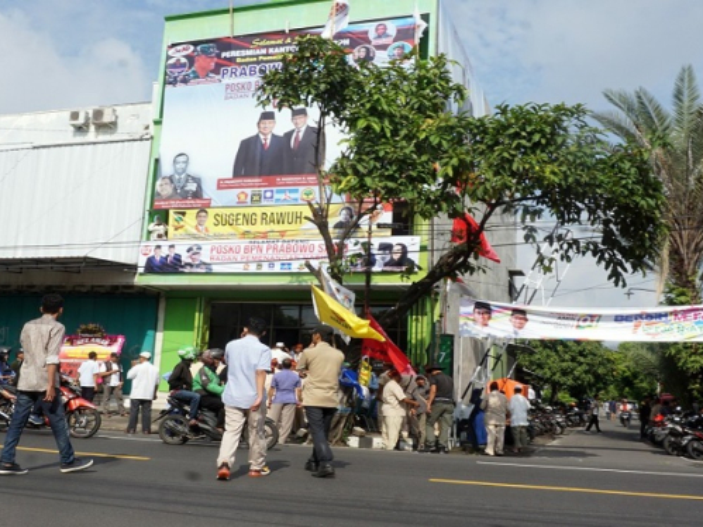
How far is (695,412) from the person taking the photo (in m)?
18.4

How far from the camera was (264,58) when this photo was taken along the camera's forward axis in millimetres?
22022

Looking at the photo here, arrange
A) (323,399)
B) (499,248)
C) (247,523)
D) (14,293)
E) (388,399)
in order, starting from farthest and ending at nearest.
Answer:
(499,248) → (14,293) → (388,399) → (323,399) → (247,523)

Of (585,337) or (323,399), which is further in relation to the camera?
(585,337)

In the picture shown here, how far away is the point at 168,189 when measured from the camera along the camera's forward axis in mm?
22279

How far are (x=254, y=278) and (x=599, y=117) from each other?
10.3 m

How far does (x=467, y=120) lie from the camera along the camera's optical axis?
48.0 feet

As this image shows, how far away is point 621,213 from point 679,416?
6.01 meters

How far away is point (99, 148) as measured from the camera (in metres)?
24.0

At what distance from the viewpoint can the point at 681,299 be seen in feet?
64.7

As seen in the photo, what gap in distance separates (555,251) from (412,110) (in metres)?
4.28

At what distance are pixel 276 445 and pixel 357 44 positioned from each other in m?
12.2

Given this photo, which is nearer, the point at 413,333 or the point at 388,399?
the point at 388,399

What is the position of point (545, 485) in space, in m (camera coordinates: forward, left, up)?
(8.35, -2.07, -2.36)

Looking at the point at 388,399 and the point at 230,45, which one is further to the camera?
the point at 230,45

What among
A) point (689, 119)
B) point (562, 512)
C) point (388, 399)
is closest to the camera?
point (562, 512)

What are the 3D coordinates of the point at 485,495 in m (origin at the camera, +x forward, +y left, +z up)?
(7.40, -1.26, -2.19)

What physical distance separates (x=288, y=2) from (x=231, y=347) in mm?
16514

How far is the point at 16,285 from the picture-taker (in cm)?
2489

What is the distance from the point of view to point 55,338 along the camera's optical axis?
7492mm

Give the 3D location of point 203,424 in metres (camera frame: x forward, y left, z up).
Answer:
(11.77, 2.25, -2.45)

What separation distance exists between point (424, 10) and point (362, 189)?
8490mm

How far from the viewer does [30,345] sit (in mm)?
7408
